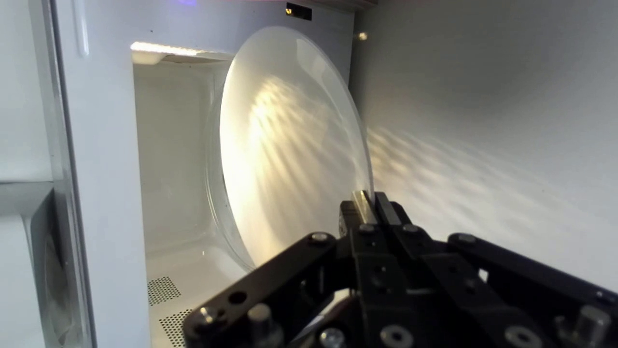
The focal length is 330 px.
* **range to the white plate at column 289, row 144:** 9.2 inches.
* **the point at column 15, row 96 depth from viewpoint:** 15.1 inches.
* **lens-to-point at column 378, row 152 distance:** 13.2 inches.
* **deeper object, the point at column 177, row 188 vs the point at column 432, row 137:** The point at column 177, row 188.
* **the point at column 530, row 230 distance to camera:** 9.4 inches.
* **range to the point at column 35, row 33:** 14.9 inches.
